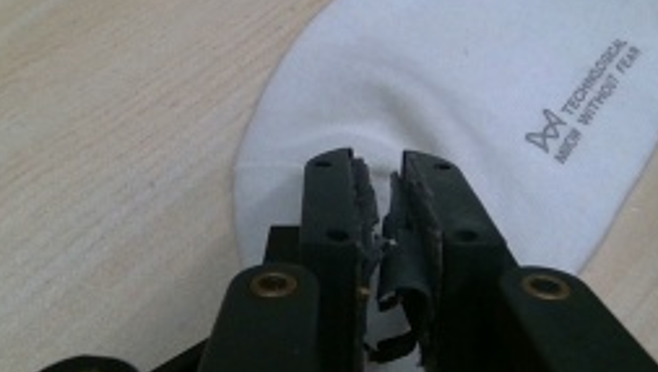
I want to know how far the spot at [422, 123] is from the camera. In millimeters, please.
About 113 mm.
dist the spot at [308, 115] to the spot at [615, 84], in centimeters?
My estimate is 7.9 cm.
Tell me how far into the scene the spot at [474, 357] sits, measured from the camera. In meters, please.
About 0.074 m.
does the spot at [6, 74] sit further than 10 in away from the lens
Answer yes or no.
No.
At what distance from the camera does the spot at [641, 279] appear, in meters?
Around 0.120 m.
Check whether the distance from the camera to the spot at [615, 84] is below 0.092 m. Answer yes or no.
No.
